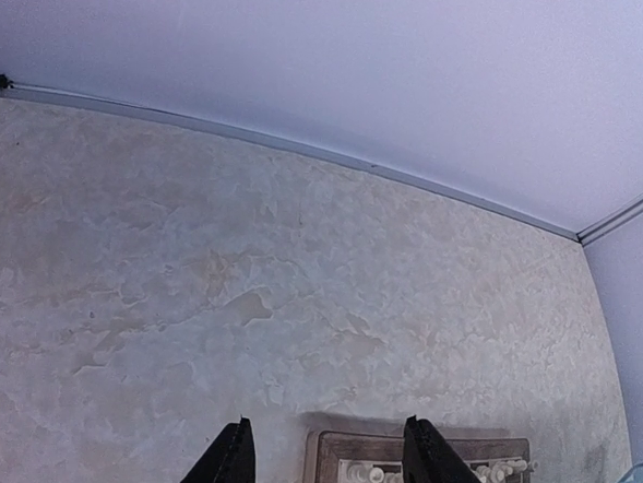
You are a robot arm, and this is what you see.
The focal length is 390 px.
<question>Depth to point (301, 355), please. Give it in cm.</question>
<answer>33.5</answer>
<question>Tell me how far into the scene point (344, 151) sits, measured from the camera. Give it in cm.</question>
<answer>51.3</answer>
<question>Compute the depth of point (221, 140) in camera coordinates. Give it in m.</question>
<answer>0.404</answer>
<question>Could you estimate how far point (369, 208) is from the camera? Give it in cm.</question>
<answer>46.4</answer>
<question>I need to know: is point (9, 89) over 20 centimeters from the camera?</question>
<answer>Yes</answer>
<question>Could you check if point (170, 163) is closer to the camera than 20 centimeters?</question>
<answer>No</answer>
